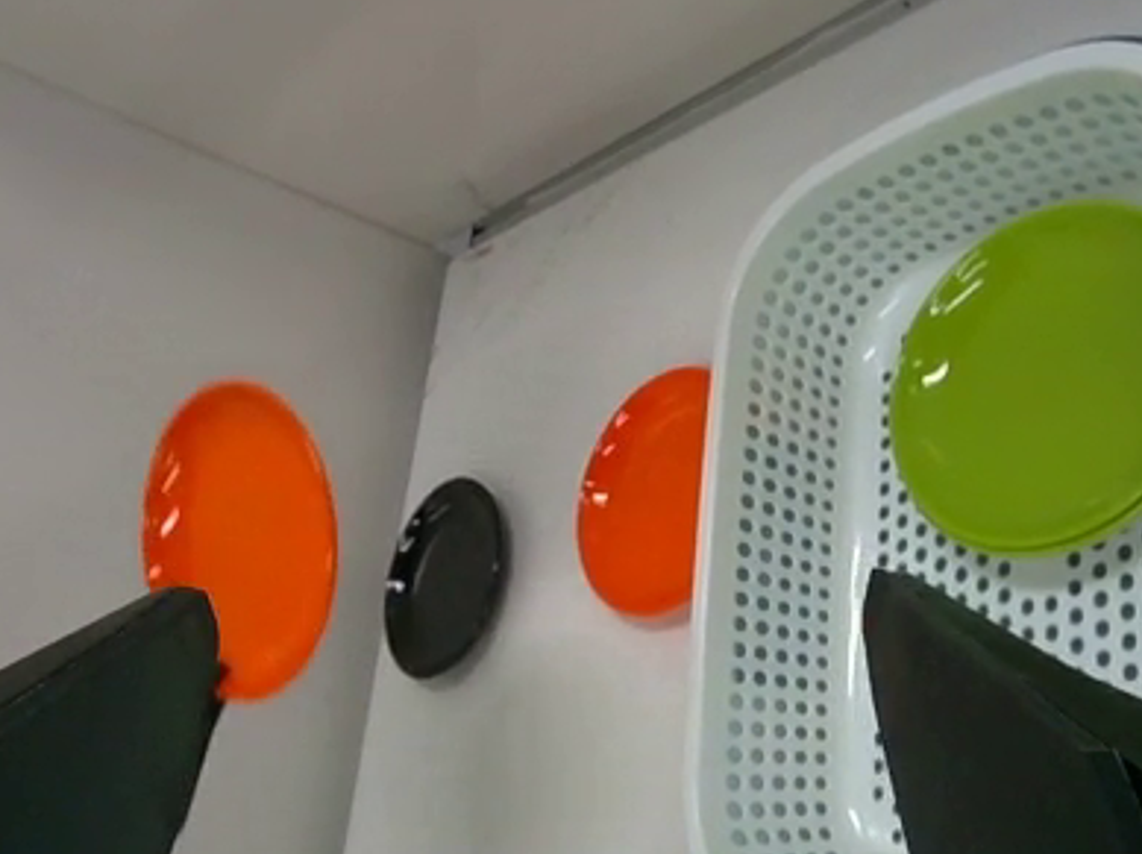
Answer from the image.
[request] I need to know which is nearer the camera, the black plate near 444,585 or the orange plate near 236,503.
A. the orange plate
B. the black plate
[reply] A.
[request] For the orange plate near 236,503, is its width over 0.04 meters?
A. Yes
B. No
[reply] A.
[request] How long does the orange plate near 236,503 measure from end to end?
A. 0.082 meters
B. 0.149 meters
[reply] B.
